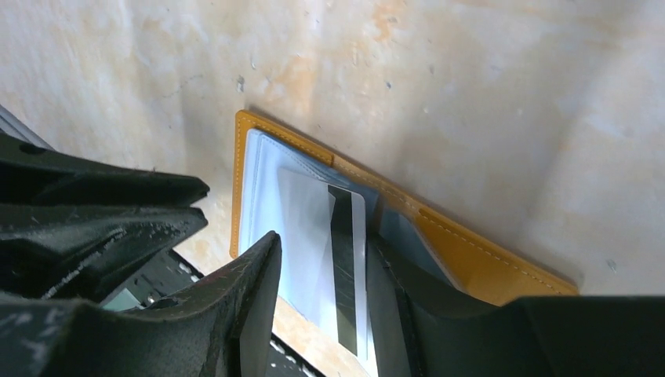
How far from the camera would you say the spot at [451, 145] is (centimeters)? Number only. 11.8
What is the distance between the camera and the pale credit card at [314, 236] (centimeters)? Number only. 15.8
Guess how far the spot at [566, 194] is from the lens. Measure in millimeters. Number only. 102
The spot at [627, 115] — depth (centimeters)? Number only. 8.7
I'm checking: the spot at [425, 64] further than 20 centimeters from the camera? no
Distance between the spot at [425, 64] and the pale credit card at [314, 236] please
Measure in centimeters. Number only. 8.8
